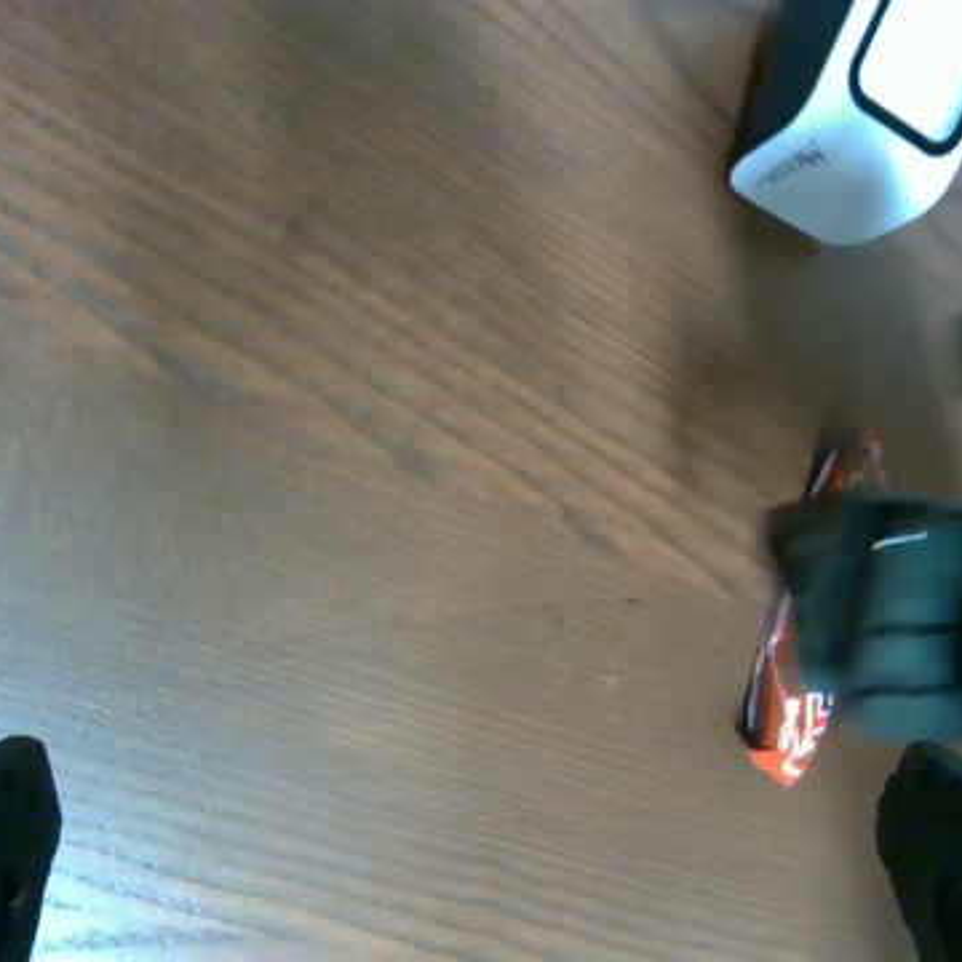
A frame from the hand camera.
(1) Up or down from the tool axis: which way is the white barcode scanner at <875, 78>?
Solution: up
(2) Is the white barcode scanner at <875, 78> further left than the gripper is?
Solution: no
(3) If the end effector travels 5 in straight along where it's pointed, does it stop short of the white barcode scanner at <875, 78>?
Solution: yes
